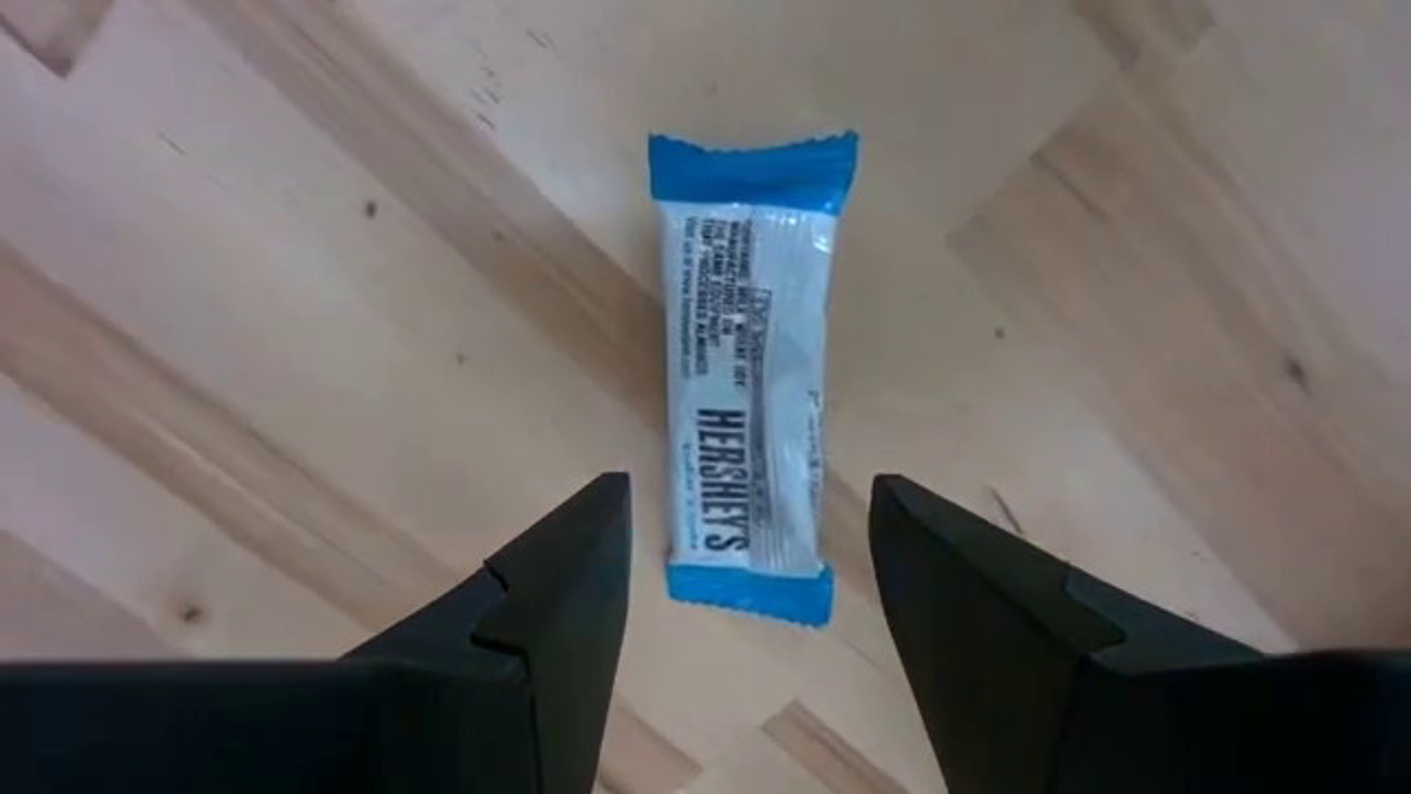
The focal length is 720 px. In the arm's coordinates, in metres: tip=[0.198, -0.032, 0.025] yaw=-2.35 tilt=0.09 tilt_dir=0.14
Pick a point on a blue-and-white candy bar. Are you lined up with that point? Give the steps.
Blue-and-white candy bar: pixel (750, 431)
Going straight down, the gripper lands at: (768, 457)
Offset right in the picture: about -0.004 m
Offset up in the picture: about 0.005 m
Picture right, in the arm's axes = (cos(yaw), sin(yaw)) = (cos(-2.35), sin(-2.35)) = (-0.703, -0.711)
Picture up, in the arm's axes = (-sin(yaw), cos(yaw)) = (0.711, -0.703)
Move = offset right * picture right + offset up * picture up = -0.004 * (-0.703, -0.711) + 0.005 * (0.711, -0.703) = (0.006, -0.001) m
New position = tip + move = (0.198, -0.032) + (0.006, -0.001) = (0.204, -0.033) m
Length of the move = sqrt(0.006^2 + (-0.001)^2) = 0.006 m
Lined up (within 0.02 m)? 0.006 < 0.02, so yes
